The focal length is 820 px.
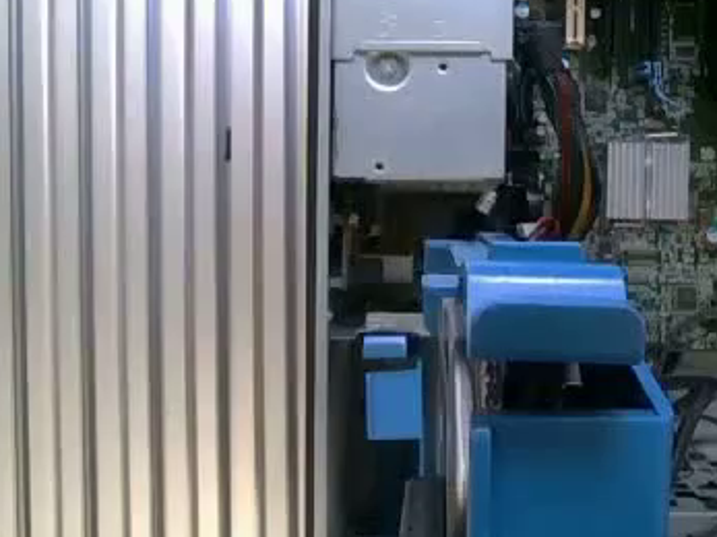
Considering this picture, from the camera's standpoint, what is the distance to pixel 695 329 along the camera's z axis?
433mm

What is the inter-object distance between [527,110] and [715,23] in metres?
0.10

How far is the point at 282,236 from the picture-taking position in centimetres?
46.8

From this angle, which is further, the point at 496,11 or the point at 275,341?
the point at 275,341

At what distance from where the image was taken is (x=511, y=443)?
0.09m

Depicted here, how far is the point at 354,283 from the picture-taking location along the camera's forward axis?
0.33 m

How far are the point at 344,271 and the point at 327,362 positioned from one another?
1.59 inches

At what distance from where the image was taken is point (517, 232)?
1.297 ft

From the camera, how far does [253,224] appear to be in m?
0.47

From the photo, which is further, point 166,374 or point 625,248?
point 166,374

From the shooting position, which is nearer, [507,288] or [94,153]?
[507,288]

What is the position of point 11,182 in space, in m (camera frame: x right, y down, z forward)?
(-0.194, -0.048, 0.475)

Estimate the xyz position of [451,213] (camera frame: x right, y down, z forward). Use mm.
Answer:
(50, -29, 434)

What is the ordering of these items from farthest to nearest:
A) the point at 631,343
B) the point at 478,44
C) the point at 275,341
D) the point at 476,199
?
the point at 275,341
the point at 476,199
the point at 478,44
the point at 631,343

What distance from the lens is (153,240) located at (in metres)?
0.47

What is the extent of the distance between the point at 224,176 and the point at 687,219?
0.26 meters

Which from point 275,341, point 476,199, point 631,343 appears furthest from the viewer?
point 275,341

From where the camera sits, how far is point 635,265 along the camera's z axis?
0.43 m

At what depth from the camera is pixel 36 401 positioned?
477 mm

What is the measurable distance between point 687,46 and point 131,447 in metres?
0.38

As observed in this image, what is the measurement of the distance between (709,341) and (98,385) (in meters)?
0.34

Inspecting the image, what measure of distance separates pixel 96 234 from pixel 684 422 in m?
0.35

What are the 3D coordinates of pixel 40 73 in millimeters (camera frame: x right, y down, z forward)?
(-177, -110, 472)
